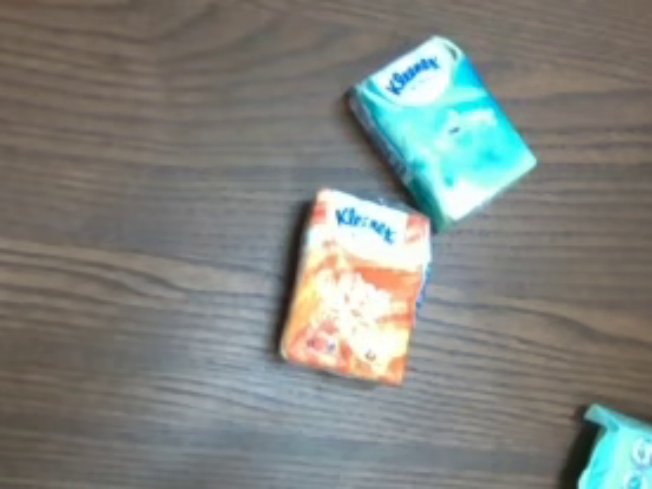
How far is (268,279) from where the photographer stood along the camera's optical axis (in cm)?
34.0

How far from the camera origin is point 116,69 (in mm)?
345

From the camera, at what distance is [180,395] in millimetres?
323

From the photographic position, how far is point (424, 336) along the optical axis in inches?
13.77

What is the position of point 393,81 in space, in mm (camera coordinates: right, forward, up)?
(30, 345, 72)

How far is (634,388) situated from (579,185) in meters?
0.103

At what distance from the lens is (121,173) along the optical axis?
1.103 feet

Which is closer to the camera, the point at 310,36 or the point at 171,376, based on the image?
the point at 171,376

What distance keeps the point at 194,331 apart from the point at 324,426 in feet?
0.229

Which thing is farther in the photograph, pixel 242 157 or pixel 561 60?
pixel 561 60

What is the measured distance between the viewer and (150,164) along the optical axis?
34.0cm

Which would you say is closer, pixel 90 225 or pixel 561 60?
pixel 90 225

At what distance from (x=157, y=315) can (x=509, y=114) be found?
19.5 cm

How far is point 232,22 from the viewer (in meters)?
0.360

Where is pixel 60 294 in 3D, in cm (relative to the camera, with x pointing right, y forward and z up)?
(-11.1, 32.2, -2.1)

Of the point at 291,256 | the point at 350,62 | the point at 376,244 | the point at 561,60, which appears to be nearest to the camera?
the point at 376,244

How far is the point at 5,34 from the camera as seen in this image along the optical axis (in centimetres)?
33.8

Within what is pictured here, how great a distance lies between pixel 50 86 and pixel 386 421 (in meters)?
0.207

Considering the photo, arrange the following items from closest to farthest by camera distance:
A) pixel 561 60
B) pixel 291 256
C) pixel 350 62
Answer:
pixel 291 256 < pixel 350 62 < pixel 561 60

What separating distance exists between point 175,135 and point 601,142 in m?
0.210

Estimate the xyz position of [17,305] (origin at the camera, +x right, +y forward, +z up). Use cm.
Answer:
(-12.7, 31.7, -2.6)

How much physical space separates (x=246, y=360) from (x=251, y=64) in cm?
13.5

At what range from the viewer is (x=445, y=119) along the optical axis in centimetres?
34.1
